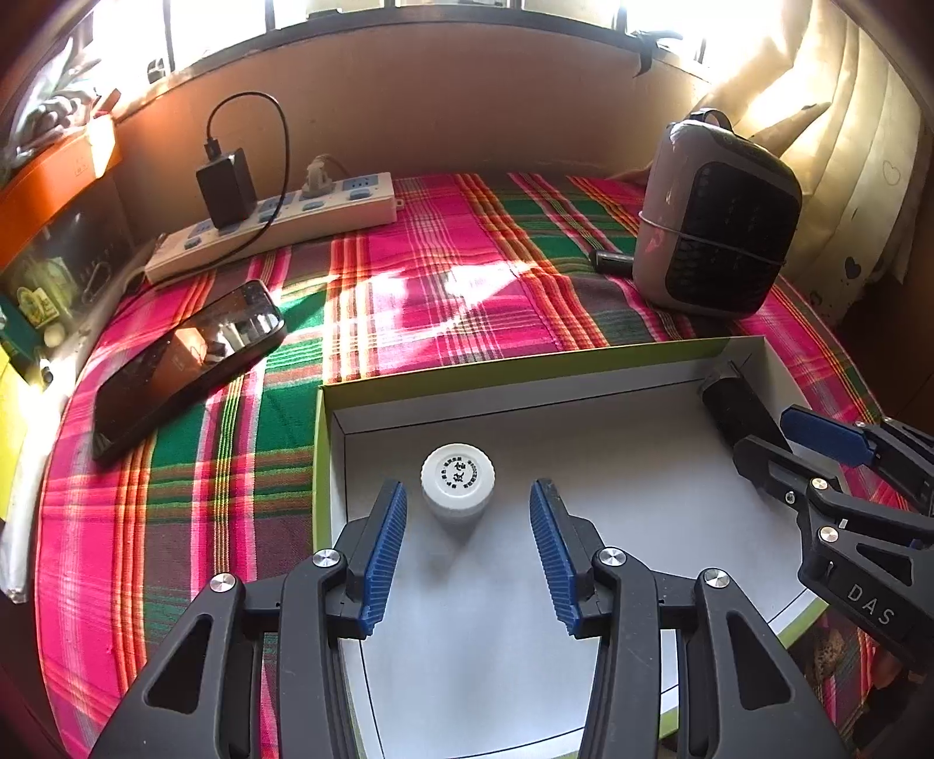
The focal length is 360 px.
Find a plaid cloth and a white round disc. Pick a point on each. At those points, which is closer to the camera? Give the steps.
Plaid cloth: at (481, 270), depth: about 23.3 cm
White round disc: at (459, 475), depth: about 12.6 cm
Compare the depths: 12.6 < 23.3
Closer: white round disc
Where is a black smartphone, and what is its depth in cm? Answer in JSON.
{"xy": [234, 330], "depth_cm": 18.2}
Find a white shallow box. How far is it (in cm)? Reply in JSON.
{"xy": [468, 668], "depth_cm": 10.0}
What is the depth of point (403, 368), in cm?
17.9
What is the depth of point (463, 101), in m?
0.309
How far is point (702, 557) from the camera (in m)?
0.122
